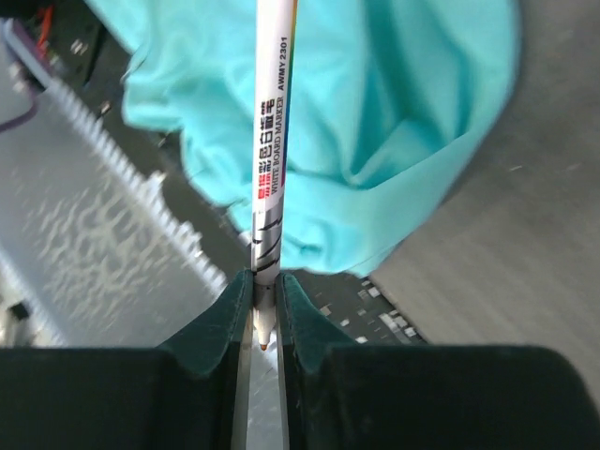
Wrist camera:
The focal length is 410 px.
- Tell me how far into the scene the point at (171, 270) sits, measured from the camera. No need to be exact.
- 0.38 meters.
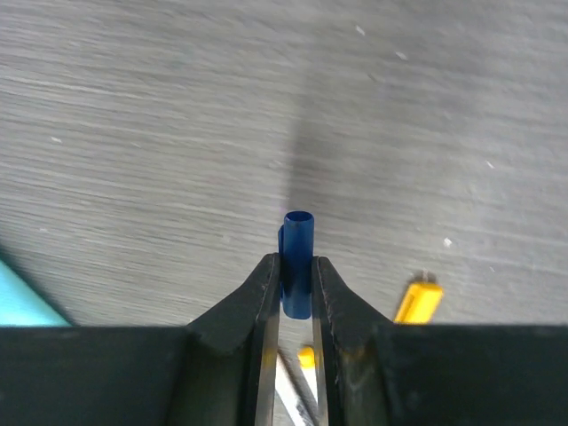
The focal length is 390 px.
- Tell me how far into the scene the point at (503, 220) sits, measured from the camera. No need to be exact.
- 0.18 meters.
